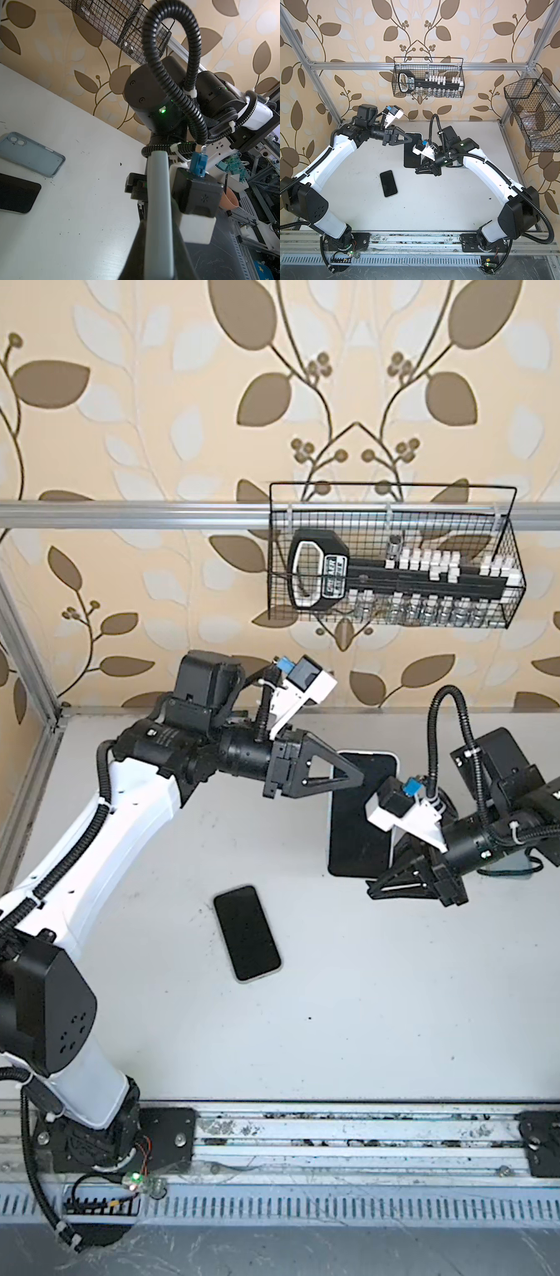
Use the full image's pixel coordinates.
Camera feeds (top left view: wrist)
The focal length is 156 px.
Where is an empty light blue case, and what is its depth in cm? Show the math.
Pixel: (28, 154)
Endpoints: (21, 166), (32, 140)
Size in pixels = sqrt((32 - 21)^2 + (166 - 140)^2) = 28 px
Actual size: about 7.8 cm
Distance from the camera = focal length * actual size / size in pixels = 156 * 7.8 / 28 = 43.5 cm
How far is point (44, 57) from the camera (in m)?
0.61
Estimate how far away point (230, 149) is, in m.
0.43
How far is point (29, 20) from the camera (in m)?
0.54
